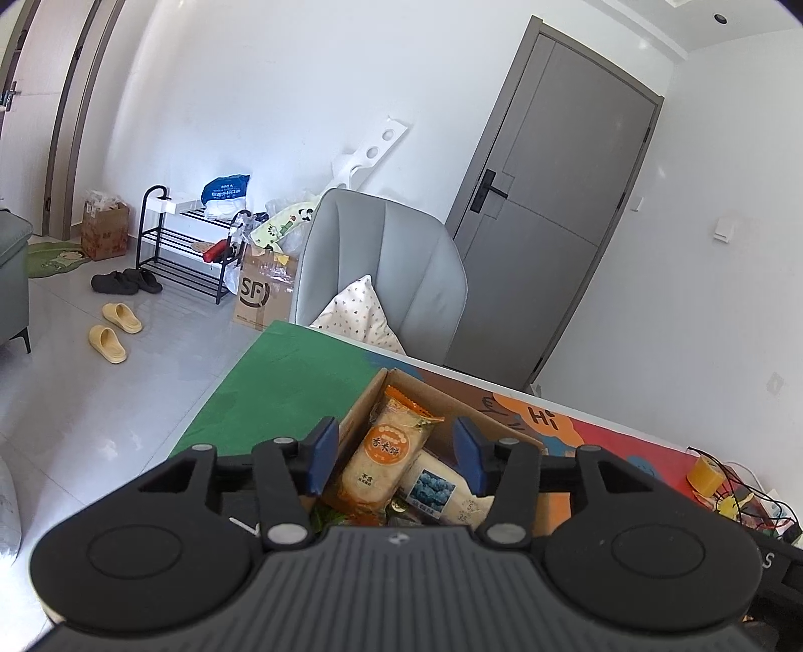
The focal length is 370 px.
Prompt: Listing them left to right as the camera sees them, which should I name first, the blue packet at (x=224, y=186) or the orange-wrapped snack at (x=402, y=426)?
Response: The blue packet

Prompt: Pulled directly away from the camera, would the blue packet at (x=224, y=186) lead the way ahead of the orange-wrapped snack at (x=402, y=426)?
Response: Yes

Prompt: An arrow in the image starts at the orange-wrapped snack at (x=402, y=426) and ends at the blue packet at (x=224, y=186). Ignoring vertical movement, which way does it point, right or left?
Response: Left

